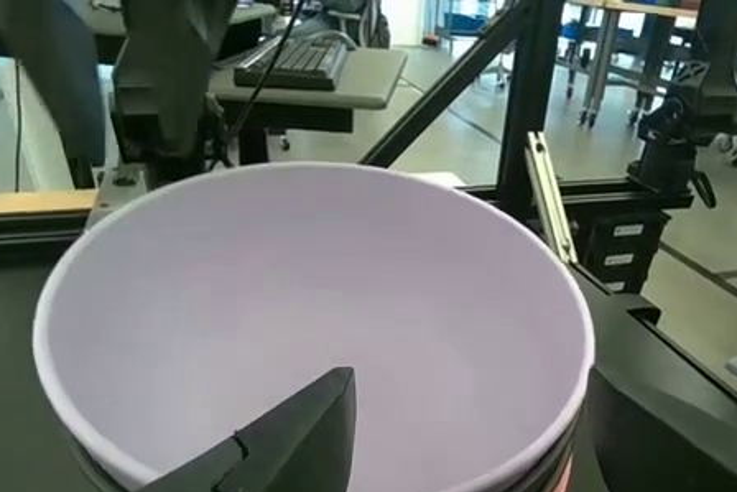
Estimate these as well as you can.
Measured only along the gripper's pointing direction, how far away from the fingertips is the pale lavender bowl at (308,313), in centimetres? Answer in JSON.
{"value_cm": 10.1}

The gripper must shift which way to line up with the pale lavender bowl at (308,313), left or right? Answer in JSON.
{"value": "left"}

